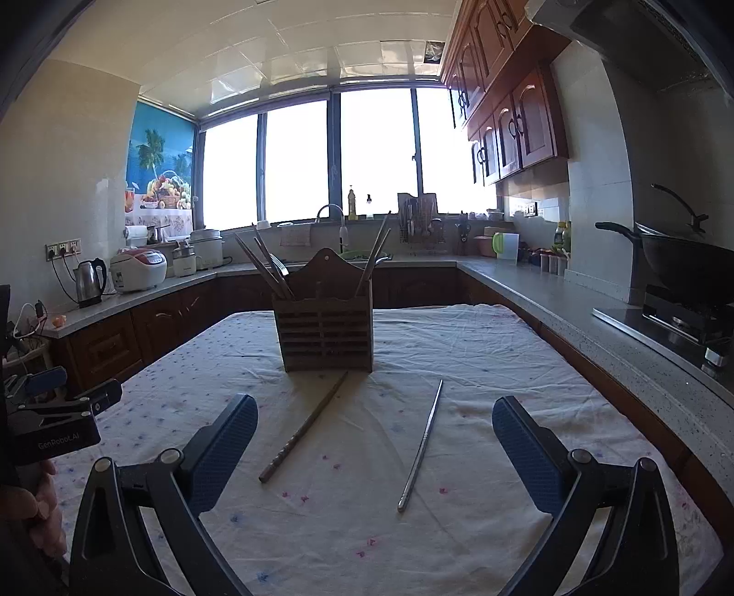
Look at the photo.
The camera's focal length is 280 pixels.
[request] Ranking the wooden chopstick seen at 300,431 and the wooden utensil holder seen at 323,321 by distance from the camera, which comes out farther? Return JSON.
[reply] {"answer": "wooden utensil holder"}
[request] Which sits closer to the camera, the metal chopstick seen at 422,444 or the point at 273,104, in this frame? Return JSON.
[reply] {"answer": "metal chopstick seen at 422,444"}
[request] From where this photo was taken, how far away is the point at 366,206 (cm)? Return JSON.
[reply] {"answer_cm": 203.3}
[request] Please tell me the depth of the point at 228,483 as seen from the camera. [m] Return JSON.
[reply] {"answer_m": 0.201}
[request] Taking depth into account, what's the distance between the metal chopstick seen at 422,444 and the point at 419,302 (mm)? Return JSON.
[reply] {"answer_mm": 1282}
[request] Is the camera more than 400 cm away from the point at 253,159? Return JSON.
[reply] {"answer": false}
